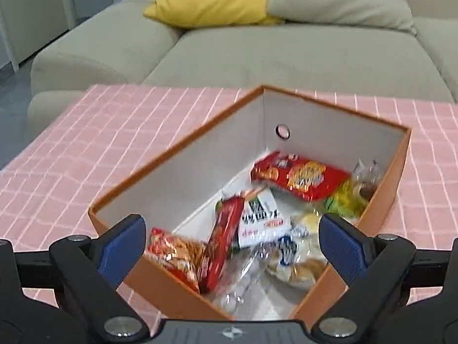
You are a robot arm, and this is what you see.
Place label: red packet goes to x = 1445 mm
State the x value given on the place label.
1445 mm
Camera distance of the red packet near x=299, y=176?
45.8 cm
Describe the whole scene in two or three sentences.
An open box with a pale interior and orange-brown edges sits on a pink surface with a white grid pattern, holding several colourful packets. Behind it is a light beige-grey sofa with a yellow cushion and a pale cushion. Black gripper parts with blue pads are visible at the bottom of the view.
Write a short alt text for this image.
Open box of colourful packets on a pink checked surface near a sofa.
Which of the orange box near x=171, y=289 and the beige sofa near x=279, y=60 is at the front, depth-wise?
the orange box
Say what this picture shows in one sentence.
A gripper with blue pads is in front of an open box of colourful wrapped packets, with a sofa in the background.
